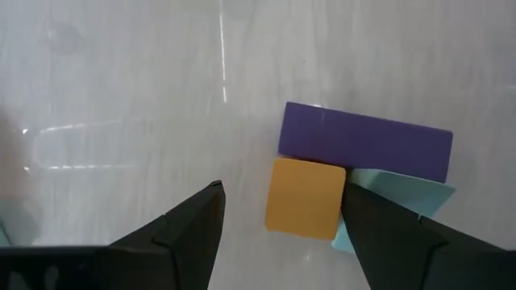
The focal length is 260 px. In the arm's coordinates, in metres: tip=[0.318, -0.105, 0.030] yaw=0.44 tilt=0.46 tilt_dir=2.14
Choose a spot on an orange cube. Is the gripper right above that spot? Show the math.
Orange cube: pixel (305, 197)
Going straight down, the gripper lands at: (284, 193)
Offset right in the picture ≈ 0.009 m
Offset up in the picture ≈ -0.002 m
Picture right, in the arm's axes = (cos(yaw), sin(yaw)) = (cos(0.44), sin(0.44)) = (0.905, 0.426)
Picture up, in the arm's axes = (-sin(yaw), cos(yaw)) = (-0.426, 0.905)
Move = offset right × picture right + offset up × picture up = 0.009 × (0.905, 0.426) + (-0.002) × (-0.426, 0.905) = (0.009, 0.002) m
Target = tip + move = (0.318, -0.105) + (0.009, 0.002) = (0.327, -0.103) m
Length of the move = √(0.009² + 0.002²) = 0.009 m
Lined up (within 0.02 m)? 0.009 < 0.02, so yes
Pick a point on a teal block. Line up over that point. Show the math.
Teal block: pixel (399, 193)
Going straight down, the gripper lands at: (284, 193)
Offset right in the picture ≈ 0.048 m
Offset up in the picture ≈ -0.001 m
Picture right, in the arm's axes = (cos(yaw), sin(yaw)) = (cos(0.44), sin(0.44)) = (0.905, 0.426)
Picture up, in the arm's axes = (-sin(yaw), cos(yaw)) = (-0.426, 0.905)
Move = offset right × picture right + offset up × picture up = 0.048 × (0.905, 0.426) + (-0.001) × (-0.426, 0.905) = (0.044, 0.020) m
Target = tip + move = (0.318, -0.105) + (0.044, 0.020) = (0.362, -0.085) m
Length of the move = √(0.044² + 0.020²) = 0.048 m
Lined up before moving (within 0.02 m)? 0.048 ≥ 0.02, so no
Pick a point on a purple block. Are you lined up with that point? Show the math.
Purple block: pixel (367, 140)
Going straight down, the gripper lands at: (284, 193)
Offset right in the picture ≈ 0.037 m
Offset up in the picture ≈ 0.022 m
Picture right, in the arm's axes = (cos(yaw), sin(yaw)) = (cos(0.44), sin(0.44)) = (0.905, 0.426)
Picture up, in the arm's axes = (-sin(yaw), cos(yaw)) = (-0.426, 0.905)
Move = offset right × picture right + offset up × picture up = 0.037 × (0.905, 0.426) + 0.022 × (-0.426, 0.905) = (0.024, 0.036) m
Target = tip + move = (0.318, -0.105) + (0.024, 0.036) = (0.342, -0.069) m
Length of the move = √(0.024² + 0.036²) = 0.043 m
Lined up (within 0.02 m)? 0.043 ≥ 0.02, so no
